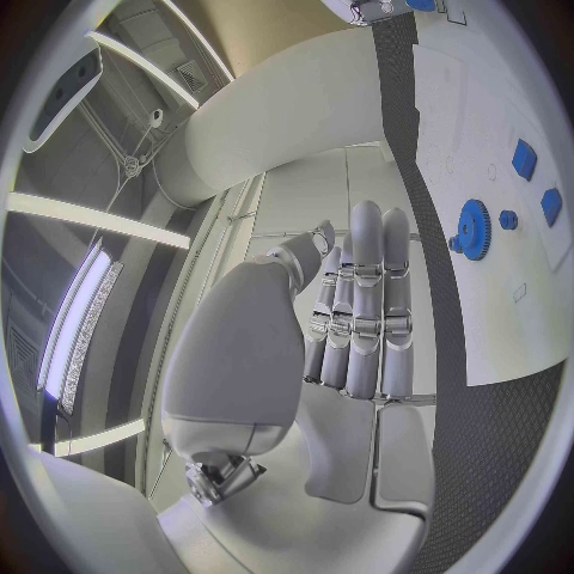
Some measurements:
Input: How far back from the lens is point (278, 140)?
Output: 1043 mm, roughly.
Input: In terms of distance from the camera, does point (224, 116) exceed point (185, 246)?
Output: no
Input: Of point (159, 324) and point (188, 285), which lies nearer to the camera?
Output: Point (159, 324) is nearer.
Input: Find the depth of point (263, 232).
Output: 1293 mm.
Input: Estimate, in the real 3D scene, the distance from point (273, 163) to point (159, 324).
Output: About 1466 mm.
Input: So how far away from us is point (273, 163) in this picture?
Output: The depth is 1219 mm.
